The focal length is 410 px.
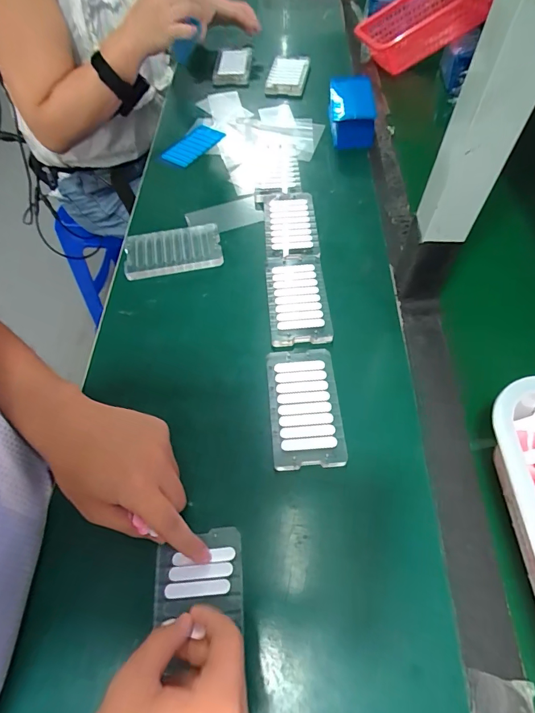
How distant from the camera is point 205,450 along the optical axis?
396 millimetres

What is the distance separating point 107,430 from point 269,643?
0.208 metres

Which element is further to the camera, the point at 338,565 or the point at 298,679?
the point at 338,565

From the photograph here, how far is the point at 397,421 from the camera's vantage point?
0.404 metres

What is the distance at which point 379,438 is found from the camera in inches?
15.64

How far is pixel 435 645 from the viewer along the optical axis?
31.0 centimetres

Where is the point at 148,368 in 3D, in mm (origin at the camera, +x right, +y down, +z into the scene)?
(-128, 13, 443)

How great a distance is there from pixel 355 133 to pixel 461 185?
0.327m

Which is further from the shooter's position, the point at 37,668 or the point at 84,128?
the point at 84,128

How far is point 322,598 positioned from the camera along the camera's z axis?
332 millimetres

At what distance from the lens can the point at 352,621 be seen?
32.3cm

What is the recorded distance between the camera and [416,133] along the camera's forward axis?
828 mm

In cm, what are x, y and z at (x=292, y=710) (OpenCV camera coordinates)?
(1.8, 25.2, 29.2)

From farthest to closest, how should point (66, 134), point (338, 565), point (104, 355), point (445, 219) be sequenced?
1. point (66, 134)
2. point (104, 355)
3. point (445, 219)
4. point (338, 565)

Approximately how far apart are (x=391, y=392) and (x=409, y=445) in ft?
0.194

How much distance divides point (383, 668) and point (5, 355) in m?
0.396

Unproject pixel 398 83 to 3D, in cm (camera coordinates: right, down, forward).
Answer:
(24.0, -50.0, 75.0)

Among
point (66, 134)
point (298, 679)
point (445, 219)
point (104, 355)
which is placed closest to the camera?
point (298, 679)

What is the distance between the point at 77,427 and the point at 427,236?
1.186 ft

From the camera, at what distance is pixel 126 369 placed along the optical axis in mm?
441

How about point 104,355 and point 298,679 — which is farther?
point 104,355

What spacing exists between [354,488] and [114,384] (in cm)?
26.2

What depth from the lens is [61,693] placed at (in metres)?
0.300
